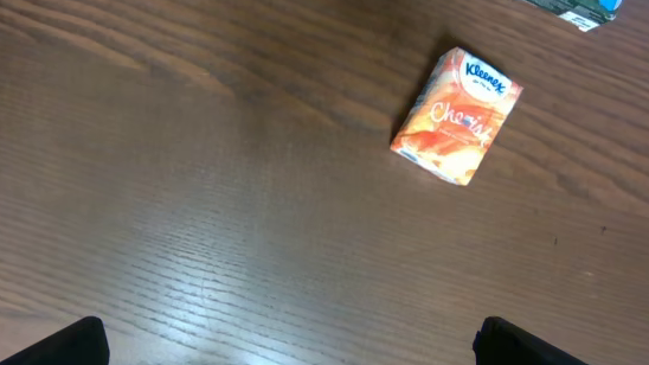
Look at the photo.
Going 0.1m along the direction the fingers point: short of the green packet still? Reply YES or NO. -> YES
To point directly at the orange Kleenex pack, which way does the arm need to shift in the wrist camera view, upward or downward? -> Going by the hand-eye camera, the hand must shift toward the orange Kleenex pack up.
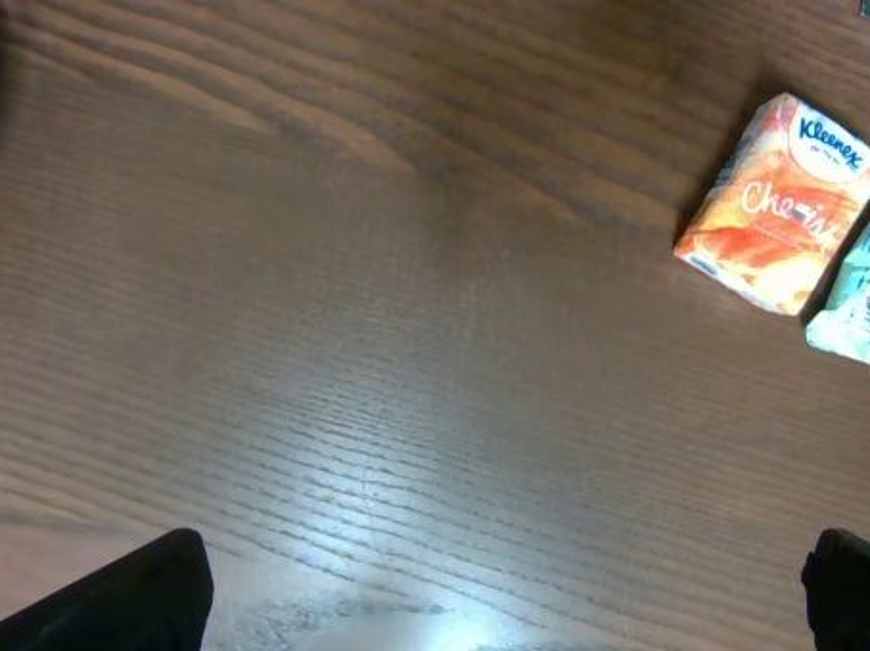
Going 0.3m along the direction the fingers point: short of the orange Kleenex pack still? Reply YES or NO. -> NO
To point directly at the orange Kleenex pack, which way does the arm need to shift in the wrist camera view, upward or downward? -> Going by the hand-eye camera, the hand must shift toward the orange Kleenex pack up.
